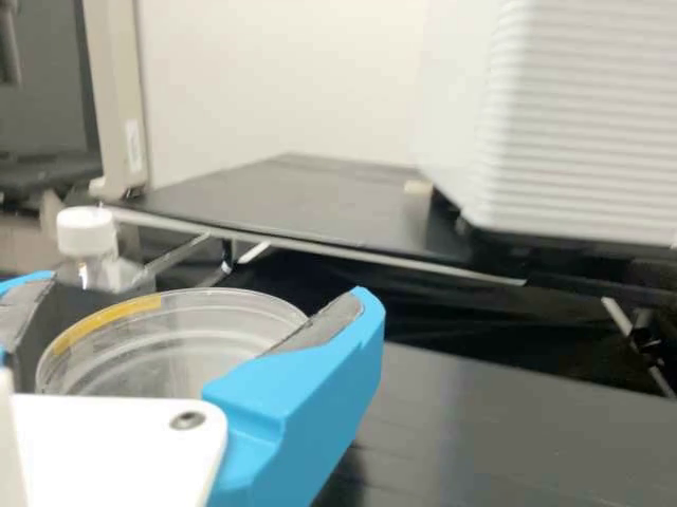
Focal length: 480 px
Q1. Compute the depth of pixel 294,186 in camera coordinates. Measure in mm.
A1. 630 millimetres

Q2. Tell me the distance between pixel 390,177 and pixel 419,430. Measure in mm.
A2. 627 millimetres

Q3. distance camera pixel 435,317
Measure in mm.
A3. 671 millimetres

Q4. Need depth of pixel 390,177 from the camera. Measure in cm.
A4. 77.4 centimetres

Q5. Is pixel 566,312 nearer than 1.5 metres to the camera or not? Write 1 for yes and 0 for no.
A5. 1

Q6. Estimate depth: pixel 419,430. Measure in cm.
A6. 17.8 centimetres

